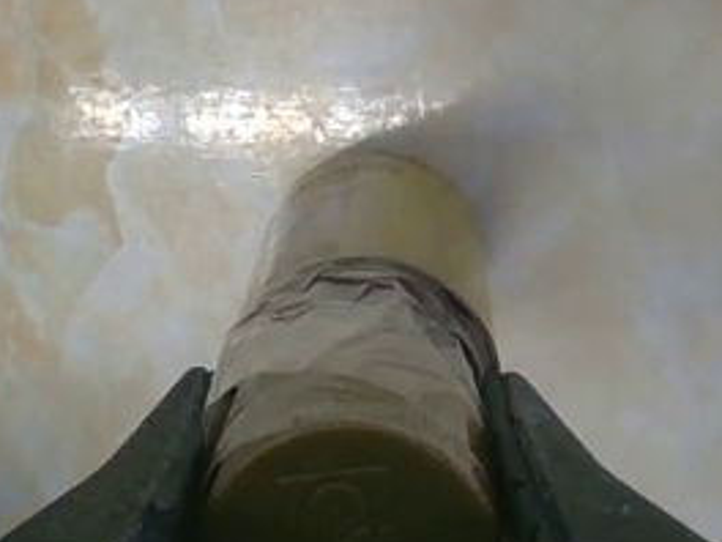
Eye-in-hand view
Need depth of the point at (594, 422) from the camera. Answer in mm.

roughly 258 mm

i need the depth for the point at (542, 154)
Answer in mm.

roughly 246 mm

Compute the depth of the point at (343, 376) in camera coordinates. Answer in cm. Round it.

roughly 12 cm

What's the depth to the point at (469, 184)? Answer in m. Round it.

roughly 0.25 m

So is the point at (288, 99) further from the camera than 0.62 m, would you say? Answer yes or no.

no

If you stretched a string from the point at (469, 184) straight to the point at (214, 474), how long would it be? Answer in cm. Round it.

roughly 15 cm

